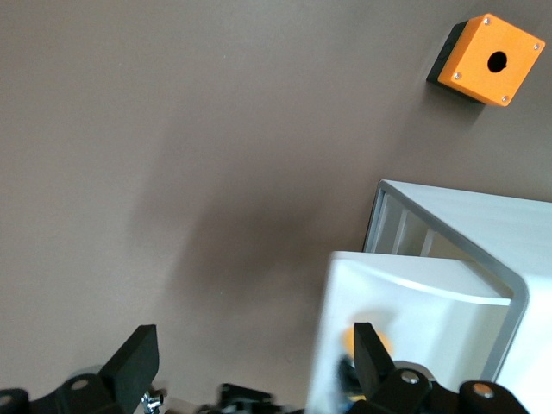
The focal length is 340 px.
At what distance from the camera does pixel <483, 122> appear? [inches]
17.5 inches.
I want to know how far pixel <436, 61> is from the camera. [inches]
16.3 inches.
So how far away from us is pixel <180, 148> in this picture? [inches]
17.8 inches.
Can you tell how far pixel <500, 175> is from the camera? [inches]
18.7 inches.
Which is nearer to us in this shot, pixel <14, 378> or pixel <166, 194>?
Pixel <166, 194>.
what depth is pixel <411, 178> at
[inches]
18.6 inches.
